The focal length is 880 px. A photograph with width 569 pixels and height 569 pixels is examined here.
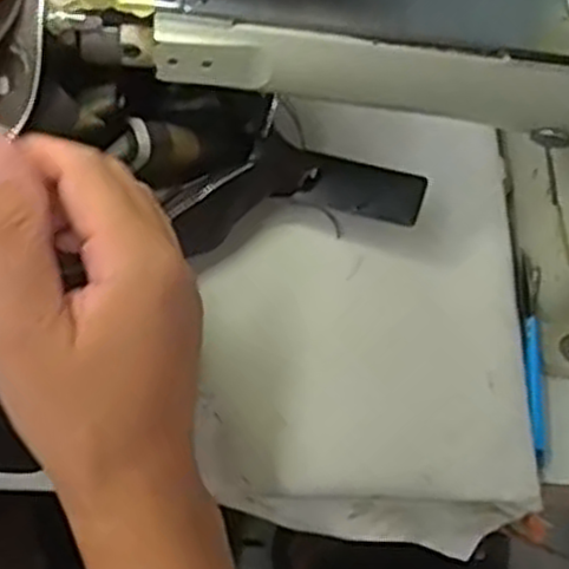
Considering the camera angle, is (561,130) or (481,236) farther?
(481,236)

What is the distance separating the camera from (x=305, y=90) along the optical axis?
1.129ft

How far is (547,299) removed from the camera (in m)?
0.425

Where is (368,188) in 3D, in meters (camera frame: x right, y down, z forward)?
(0.038, -0.043, 0.403)

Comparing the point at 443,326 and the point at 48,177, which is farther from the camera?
the point at 443,326

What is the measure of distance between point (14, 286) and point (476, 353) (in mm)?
225

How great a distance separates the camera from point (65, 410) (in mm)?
277

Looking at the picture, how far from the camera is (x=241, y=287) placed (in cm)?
40.7

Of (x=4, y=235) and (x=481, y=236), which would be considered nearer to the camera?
(x=4, y=235)

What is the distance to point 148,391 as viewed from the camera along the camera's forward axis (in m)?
0.283

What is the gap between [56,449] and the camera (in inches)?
10.98

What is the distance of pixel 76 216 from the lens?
287 mm

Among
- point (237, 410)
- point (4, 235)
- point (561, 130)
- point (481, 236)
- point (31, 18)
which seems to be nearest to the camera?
point (4, 235)

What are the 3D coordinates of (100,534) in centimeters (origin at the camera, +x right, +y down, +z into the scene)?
(-5.9, 8.0, 27.9)

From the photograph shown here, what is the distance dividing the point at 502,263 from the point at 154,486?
0.224 m

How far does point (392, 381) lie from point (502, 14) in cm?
16.2

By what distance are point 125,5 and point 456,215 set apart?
20.5 centimetres

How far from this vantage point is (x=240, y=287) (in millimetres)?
408

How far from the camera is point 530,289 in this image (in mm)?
428

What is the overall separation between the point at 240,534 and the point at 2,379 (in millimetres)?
824

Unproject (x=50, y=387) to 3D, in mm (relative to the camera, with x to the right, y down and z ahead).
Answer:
(-74, 33, 277)

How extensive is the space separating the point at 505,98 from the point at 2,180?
0.617ft

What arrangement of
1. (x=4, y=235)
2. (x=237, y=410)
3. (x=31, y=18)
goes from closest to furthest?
(x=4, y=235) < (x=31, y=18) < (x=237, y=410)
